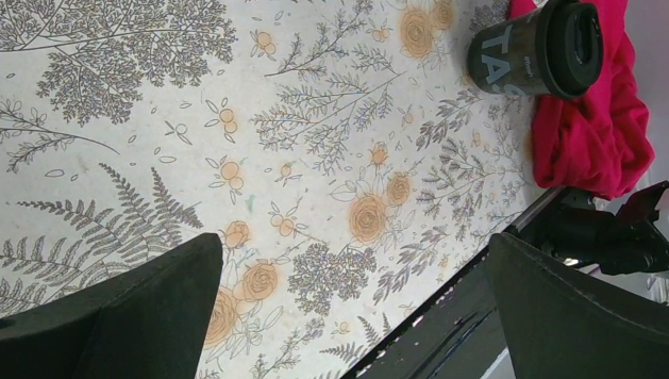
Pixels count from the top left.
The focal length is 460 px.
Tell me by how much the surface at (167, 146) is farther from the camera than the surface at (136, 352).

195mm

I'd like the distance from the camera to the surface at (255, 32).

318mm

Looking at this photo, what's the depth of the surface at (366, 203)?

386mm

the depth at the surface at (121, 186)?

277mm

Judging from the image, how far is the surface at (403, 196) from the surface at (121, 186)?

231mm

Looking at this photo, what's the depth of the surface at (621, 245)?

455mm

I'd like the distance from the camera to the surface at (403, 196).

411mm

